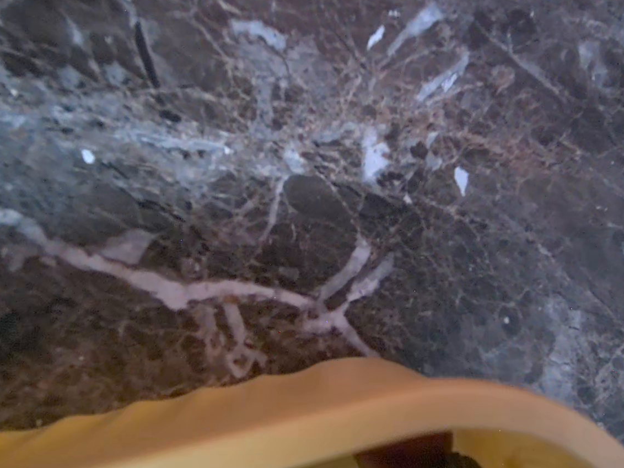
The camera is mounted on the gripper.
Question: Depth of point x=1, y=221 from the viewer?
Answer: ~103 millimeters.

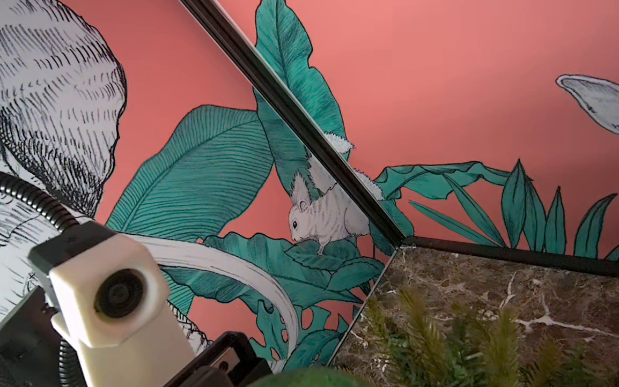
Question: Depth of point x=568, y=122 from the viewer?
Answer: ~441 millimeters.

